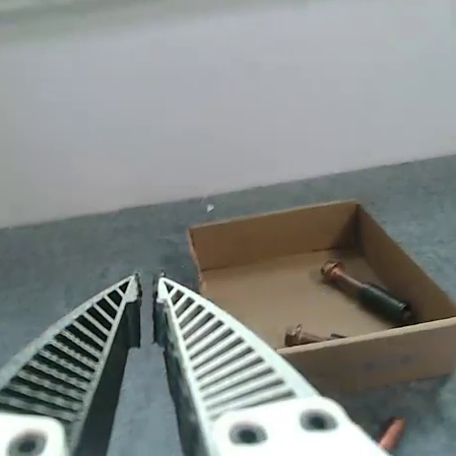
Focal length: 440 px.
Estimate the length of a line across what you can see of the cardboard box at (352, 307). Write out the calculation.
Physical size: about 17.9 cm
Edges: (243, 218), (436, 375)
Size in pixels = sqrt((436 - 243)^2 + (375 - 218)^2) = 249 px
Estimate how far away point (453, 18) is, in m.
0.446
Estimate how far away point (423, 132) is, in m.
0.510
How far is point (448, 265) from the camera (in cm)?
37.6
